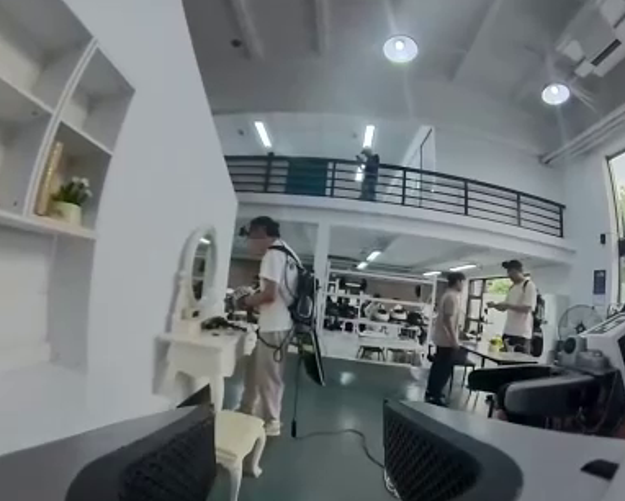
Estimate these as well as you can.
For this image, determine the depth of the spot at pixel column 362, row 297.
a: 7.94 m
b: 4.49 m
b

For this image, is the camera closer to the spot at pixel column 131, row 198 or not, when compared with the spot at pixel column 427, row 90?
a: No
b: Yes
b

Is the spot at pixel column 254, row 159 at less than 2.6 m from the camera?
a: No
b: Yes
a

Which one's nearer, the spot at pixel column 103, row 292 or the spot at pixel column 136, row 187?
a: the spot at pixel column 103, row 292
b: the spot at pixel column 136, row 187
a

